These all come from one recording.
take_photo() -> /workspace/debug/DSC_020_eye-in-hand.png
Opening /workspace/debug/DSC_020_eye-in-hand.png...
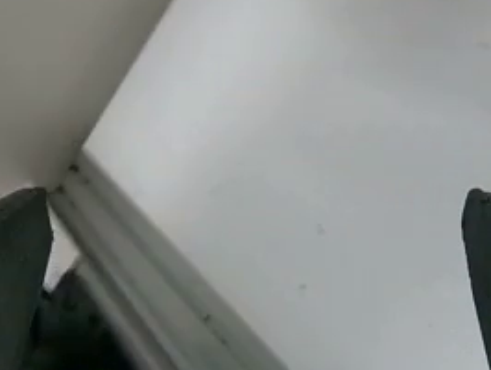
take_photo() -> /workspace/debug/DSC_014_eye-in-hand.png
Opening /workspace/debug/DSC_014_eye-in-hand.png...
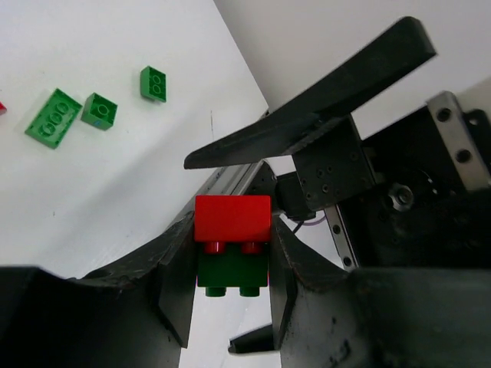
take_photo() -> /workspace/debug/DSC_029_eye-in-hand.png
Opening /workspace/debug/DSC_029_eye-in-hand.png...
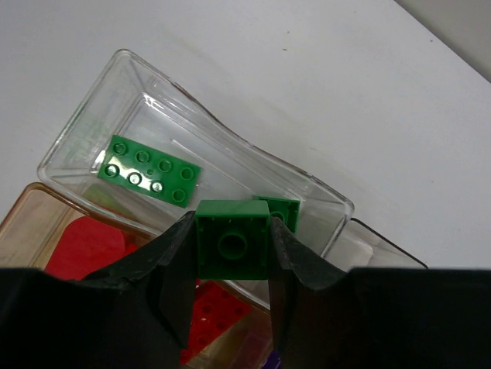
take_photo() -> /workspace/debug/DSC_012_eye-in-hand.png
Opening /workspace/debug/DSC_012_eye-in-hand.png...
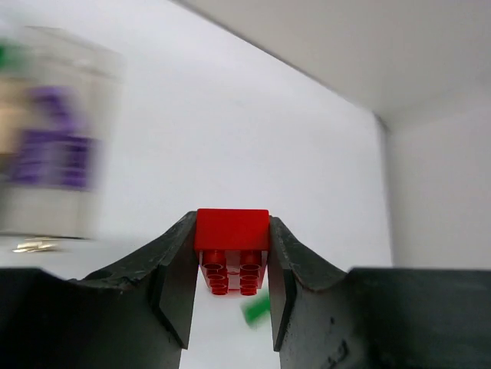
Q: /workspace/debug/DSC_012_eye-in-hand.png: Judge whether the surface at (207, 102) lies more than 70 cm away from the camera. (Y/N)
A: N
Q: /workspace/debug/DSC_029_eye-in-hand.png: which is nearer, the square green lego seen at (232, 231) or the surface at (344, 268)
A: The square green lego seen at (232, 231) is closer to the camera.
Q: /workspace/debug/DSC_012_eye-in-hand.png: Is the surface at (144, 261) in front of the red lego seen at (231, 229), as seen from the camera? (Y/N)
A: Y
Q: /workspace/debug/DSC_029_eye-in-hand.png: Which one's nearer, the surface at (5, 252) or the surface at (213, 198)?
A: It looks like the surface at (5, 252) is nearer.
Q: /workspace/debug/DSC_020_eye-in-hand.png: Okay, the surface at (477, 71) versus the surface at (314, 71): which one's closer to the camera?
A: Looks like the surface at (477, 71).
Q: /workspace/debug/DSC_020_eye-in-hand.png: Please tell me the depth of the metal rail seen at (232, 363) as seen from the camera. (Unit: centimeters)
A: 50.9 cm from the camera.
